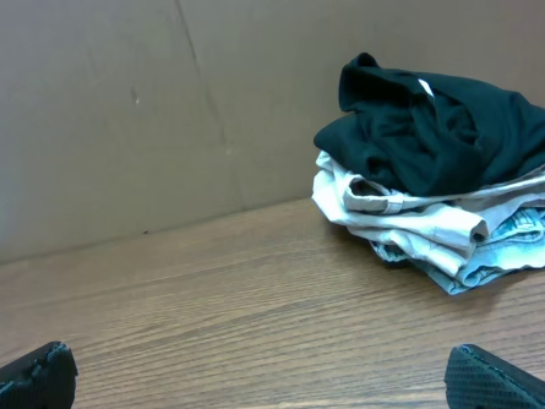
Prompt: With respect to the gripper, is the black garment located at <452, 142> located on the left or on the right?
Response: right

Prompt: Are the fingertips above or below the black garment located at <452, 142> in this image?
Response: below

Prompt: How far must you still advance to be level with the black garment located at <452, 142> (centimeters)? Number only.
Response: 26.3

